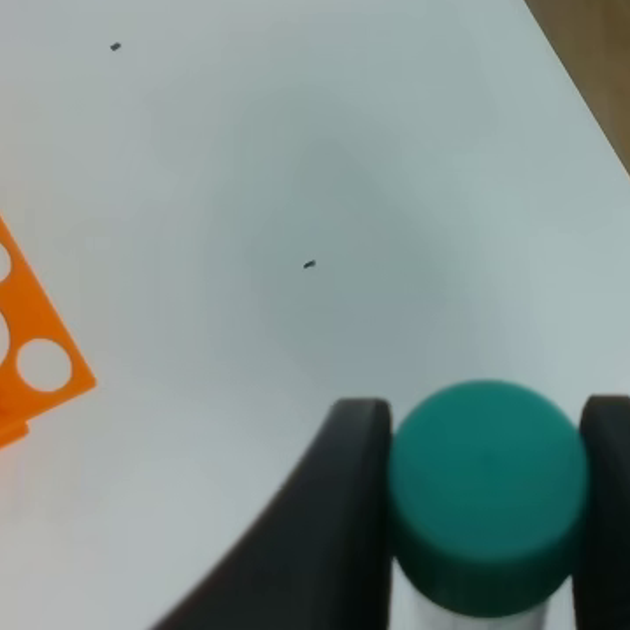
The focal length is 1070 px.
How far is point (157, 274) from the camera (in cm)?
40.8
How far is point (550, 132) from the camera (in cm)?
65.0
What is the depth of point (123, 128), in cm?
42.4
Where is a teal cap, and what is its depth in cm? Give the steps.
Position in the image: (486, 471)
Edge pixels: (390, 499), (587, 499)
Size in the image = 587 - 390 = 197 px
True size ≈ 1.8 cm
Distance from the camera = focal length × true size / size in the image = 1070 × 1.8 / 197 = 9.8 cm
